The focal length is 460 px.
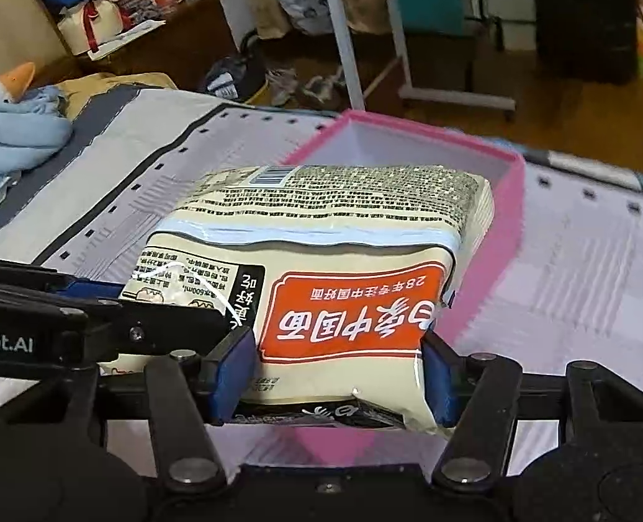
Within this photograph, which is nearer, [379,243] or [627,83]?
[379,243]

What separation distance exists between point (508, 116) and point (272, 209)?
4.265 ft

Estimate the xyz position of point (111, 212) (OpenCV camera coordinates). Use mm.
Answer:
(-319, -69, 651)

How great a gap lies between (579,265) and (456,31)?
4.219 ft

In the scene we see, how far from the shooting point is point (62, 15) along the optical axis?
3.401 feet

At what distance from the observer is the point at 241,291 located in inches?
5.72

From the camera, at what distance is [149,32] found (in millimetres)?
1058

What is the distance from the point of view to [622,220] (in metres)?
0.405

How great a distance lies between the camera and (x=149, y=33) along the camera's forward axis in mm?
1066

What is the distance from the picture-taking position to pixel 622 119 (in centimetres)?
114.4

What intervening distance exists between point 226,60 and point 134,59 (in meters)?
0.288

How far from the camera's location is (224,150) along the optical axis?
0.671 meters

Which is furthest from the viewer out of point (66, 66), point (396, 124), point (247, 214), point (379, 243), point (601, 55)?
point (601, 55)

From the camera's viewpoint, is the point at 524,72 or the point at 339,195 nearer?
the point at 339,195

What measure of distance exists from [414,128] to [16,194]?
79.4 cm

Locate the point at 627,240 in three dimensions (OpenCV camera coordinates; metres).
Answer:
(0.301, -0.016, 0.386)

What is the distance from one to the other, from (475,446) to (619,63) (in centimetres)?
162.4

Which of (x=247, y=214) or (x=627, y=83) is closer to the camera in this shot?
(x=247, y=214)

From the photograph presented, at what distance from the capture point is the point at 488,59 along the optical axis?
150.8 cm

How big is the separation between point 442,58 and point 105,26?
41.70 inches

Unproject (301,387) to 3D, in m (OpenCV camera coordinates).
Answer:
(-0.005, 0.035, 0.123)

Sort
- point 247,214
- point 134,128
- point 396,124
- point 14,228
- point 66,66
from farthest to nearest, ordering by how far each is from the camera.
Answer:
point 66,66 → point 134,128 → point 14,228 → point 396,124 → point 247,214

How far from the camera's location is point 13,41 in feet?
3.097
